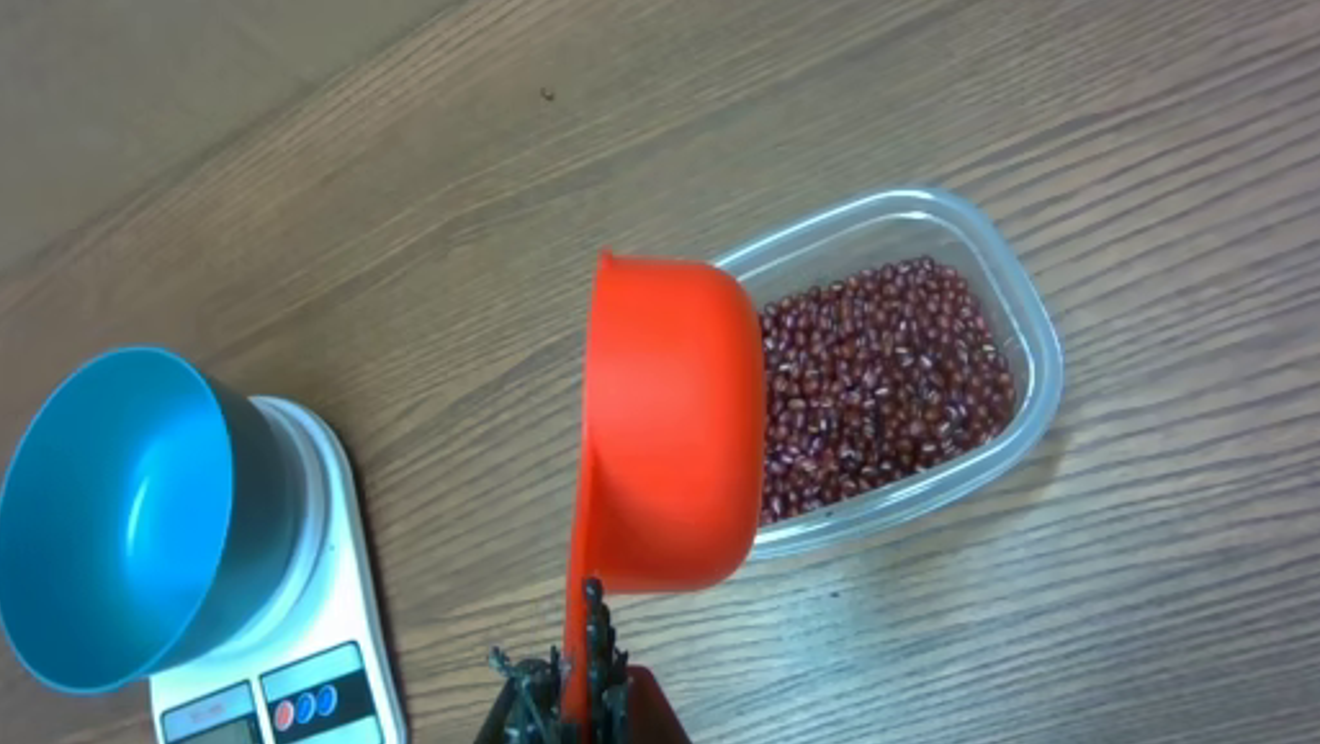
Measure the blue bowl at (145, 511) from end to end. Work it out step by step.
True size ≈ 16.4 cm
Endpoints: (43, 681), (226, 389)
Apparent size = sqrt((226 - 43)^2 + (681 - 389)^2) = 345 px
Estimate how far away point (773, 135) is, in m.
0.421
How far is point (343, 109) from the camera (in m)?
0.550
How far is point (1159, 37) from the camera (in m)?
0.359
